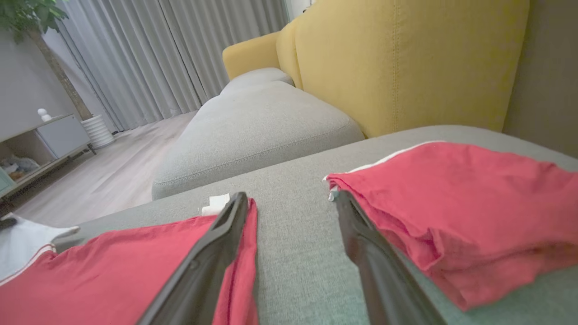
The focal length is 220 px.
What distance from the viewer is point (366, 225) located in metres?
0.085

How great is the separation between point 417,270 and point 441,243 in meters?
0.039

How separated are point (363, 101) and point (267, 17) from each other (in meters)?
3.226

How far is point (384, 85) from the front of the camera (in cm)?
46.5

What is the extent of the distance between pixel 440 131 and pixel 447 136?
0.028 meters

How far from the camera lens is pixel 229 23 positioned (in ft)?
9.753

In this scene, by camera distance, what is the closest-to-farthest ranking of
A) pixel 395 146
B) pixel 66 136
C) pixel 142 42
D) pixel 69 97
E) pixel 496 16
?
pixel 395 146 → pixel 496 16 → pixel 66 136 → pixel 69 97 → pixel 142 42

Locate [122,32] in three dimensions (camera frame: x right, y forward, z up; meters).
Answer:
(-2.218, 2.842, 1.967)

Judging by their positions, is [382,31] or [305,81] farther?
[305,81]

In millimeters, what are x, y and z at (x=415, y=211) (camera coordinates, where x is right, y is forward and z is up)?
(87, 152, -21)

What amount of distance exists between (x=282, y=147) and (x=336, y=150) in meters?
0.187

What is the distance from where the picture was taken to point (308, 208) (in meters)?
0.231

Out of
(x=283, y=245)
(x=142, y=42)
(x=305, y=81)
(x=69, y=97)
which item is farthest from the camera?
(x=142, y=42)

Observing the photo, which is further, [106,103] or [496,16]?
[106,103]

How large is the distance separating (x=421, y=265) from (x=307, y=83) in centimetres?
126.5

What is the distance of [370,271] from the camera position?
69 mm

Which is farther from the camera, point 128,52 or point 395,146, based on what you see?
point 128,52

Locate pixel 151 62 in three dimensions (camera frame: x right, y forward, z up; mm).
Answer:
(-1936, 3047, 1652)

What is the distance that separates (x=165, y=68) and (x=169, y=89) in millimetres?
274

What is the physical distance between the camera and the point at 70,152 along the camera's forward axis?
7.051 ft

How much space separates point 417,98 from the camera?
1.461 feet

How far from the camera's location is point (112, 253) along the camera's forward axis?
21.6 cm

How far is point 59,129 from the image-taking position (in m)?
2.085
